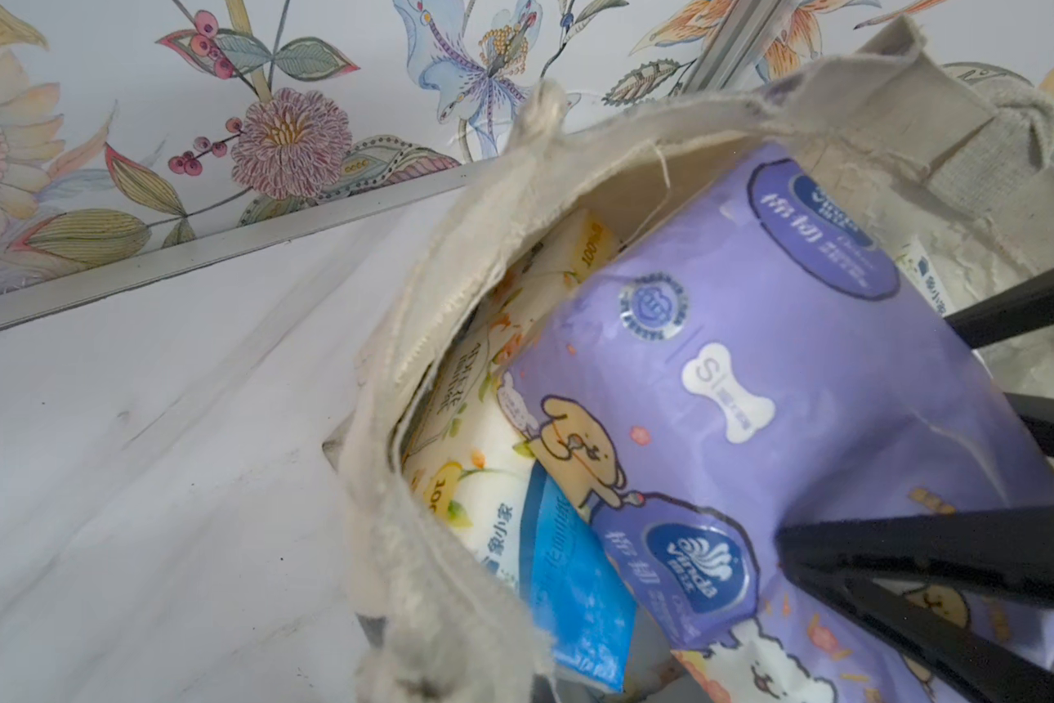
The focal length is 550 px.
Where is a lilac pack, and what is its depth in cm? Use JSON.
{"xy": [747, 388], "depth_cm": 12.1}
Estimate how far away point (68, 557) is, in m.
0.29
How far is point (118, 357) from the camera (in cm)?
33.4
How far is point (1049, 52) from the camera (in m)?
0.42
